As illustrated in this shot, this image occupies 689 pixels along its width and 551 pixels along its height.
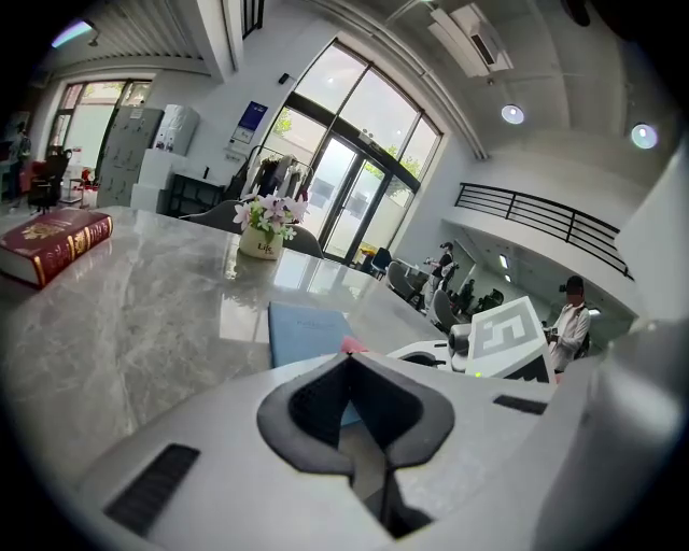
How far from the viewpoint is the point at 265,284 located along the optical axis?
32.6cm

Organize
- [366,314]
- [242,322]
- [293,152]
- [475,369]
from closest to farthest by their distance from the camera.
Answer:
[475,369] < [242,322] < [366,314] < [293,152]

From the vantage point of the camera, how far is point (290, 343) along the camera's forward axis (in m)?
0.207

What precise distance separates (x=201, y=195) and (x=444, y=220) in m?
5.245

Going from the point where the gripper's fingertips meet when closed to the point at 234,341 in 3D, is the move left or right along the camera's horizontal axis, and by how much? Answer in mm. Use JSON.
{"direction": "left", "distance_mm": 148}

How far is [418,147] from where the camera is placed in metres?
3.215

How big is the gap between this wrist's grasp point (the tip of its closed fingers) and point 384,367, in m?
0.031

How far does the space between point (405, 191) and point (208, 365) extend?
438.1 centimetres

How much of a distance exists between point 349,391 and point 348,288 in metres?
0.424

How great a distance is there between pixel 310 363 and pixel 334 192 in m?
3.448

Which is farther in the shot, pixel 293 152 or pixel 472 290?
pixel 472 290

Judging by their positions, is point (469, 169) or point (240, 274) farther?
point (469, 169)

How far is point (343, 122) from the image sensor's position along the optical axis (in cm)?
243.3

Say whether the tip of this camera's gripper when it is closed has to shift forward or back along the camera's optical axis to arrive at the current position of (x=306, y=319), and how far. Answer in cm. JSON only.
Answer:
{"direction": "forward", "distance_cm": 16.2}

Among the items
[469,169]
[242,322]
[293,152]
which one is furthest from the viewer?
[469,169]

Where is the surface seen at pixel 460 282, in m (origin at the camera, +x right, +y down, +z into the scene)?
(4.044, 0.319, 5.066)

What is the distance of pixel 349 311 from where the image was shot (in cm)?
38.3

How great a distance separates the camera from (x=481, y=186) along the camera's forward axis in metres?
3.228

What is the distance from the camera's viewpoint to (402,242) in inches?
144.65

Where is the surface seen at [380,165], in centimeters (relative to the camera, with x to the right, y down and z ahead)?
(75.0, -234.7, 310.0)

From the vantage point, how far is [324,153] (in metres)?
2.656

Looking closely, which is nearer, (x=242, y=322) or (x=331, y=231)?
(x=242, y=322)

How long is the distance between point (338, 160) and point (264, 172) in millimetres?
1508

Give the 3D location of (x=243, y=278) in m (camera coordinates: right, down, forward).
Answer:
(-0.214, 0.010, 0.309)

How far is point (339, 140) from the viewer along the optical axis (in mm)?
2624

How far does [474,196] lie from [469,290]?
3.101 m

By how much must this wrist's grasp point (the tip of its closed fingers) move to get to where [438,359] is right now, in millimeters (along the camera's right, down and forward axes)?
(93, 41, 41)
